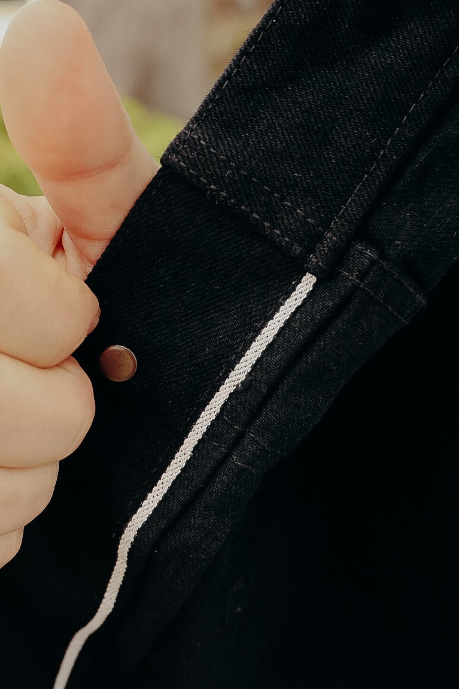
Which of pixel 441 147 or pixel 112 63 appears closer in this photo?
pixel 441 147

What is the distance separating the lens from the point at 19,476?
0.60 m

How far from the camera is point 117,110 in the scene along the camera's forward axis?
61cm

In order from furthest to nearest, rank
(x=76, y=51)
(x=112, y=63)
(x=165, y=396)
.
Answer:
(x=112, y=63) → (x=165, y=396) → (x=76, y=51)

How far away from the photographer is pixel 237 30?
8701 mm

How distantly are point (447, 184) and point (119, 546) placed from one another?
425 millimetres

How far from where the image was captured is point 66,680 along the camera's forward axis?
31.1 inches

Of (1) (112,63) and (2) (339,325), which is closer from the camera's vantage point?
(2) (339,325)

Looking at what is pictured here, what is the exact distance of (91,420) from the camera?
64 centimetres

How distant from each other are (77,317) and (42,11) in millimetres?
223

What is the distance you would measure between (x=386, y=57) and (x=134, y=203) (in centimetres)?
24

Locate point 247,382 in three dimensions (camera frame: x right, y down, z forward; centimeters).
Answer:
(2, 3, 64)

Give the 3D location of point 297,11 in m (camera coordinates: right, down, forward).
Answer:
(0.05, -0.26, 0.60)

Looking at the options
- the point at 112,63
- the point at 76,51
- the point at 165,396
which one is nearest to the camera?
the point at 76,51

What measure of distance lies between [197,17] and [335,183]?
644cm

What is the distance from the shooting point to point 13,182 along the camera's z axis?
3973 millimetres

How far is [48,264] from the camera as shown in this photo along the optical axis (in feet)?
1.89

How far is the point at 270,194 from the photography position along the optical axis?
617 millimetres

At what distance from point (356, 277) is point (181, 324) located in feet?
0.50

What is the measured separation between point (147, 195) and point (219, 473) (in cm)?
24

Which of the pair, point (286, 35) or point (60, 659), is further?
point (60, 659)

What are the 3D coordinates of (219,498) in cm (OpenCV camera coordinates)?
(-1, 13, 66)

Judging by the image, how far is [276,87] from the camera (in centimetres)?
62
